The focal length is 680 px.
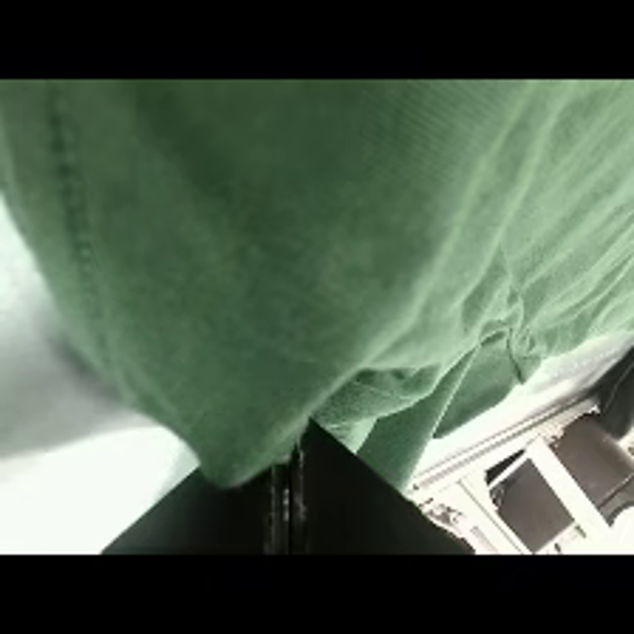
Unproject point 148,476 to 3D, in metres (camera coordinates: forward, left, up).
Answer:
(0.151, 0.033, -0.033)

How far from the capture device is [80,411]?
11.5 centimetres

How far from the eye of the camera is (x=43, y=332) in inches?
3.69

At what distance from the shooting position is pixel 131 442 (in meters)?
0.134

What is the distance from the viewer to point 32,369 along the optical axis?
0.324ft

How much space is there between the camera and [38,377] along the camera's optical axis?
10.1cm

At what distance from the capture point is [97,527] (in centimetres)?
15.7

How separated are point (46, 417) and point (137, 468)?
37 mm

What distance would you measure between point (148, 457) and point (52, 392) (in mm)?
42

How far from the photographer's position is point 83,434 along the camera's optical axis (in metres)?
0.121

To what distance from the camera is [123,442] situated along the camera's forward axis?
0.132 m

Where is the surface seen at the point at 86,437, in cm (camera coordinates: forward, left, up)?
(12.2, 3.8, -2.0)

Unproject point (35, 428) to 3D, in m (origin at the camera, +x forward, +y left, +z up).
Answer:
(0.111, 0.042, -0.016)

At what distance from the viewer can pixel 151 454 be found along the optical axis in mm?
143

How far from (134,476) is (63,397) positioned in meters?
0.043
